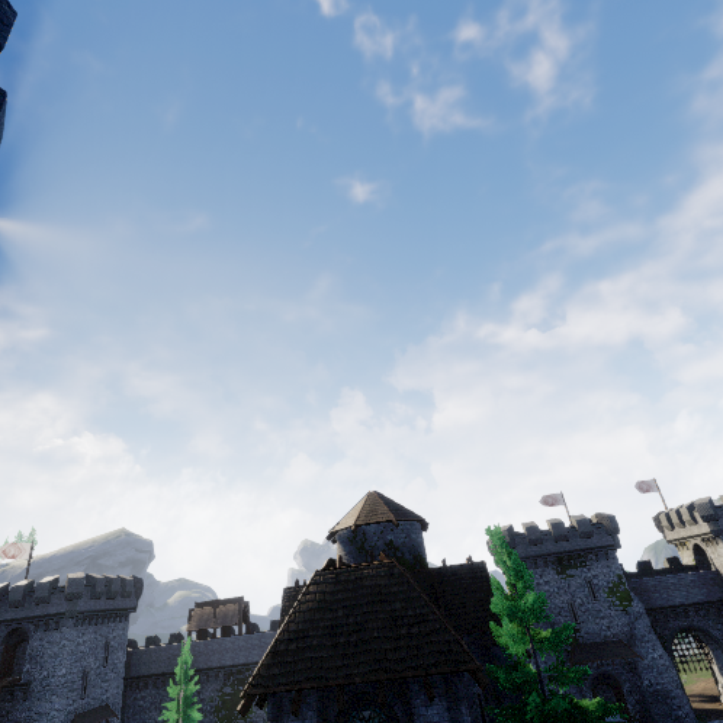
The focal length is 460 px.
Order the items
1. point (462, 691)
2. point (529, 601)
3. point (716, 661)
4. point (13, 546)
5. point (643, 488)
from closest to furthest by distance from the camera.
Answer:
point (462, 691) → point (529, 601) → point (13, 546) → point (716, 661) → point (643, 488)

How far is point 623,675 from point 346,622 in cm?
4242

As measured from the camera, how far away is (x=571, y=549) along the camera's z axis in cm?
4877

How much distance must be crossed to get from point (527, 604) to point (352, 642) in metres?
6.39

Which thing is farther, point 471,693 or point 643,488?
point 643,488

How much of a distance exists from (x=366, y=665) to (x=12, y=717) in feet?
141

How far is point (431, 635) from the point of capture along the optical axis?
15.0 meters

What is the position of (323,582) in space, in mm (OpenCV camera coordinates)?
(-1452, 7930, 17086)

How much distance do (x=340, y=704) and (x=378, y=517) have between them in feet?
47.9

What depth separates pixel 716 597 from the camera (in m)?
48.6

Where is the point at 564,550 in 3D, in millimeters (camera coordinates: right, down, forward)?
(20230, 18948, 48812)

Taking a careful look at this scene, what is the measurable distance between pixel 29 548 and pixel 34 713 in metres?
13.7

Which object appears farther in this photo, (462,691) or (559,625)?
(559,625)

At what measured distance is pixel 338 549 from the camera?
29.2 meters

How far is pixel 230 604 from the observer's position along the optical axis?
2163 inches

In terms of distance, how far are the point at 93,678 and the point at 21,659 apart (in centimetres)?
831

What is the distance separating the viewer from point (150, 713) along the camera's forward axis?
4996cm

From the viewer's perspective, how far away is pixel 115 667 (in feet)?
153

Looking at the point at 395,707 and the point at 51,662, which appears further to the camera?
the point at 51,662

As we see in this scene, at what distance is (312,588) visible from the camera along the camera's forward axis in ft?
55.6

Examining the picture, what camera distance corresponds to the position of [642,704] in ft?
143

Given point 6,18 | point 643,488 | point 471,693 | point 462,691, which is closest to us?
point 6,18

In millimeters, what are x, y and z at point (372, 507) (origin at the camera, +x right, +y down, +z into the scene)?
(570, 9024, 29525)
